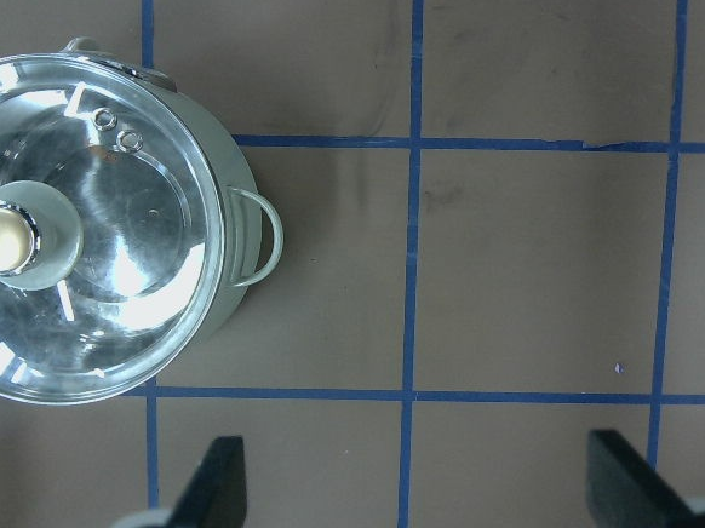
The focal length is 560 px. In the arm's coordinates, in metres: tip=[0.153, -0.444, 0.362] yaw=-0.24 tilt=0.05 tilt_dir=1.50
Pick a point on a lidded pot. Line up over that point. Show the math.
Lidded pot: at (241, 262)
Spot straight below the gripper: (387, 282)
Gap right in the picture ≈ -0.115 m
Gap up in the picture ≈ 0.028 m
Picture right, in the arm's axes = (cos(yaw), sin(yaw)) = (cos(-0.24), sin(-0.24)) = (0.971, -0.238)
Picture up, in the arm's axes = (-sin(yaw), cos(yaw)) = (0.238, 0.971)
Move = gap right × picture right + gap up × picture up = -0.115 × (0.971, -0.238) + 0.028 × (0.238, 0.971) = (-0.105, 0.055) m
Goal = tip + move = (0.153, -0.444) + (-0.105, 0.055) = (0.048, -0.389) m
Length of the move = √((-0.105)² + 0.055²) = 0.119 m
Already lined up (within 0.02 m)? 0.119 ≥ 0.02, so no
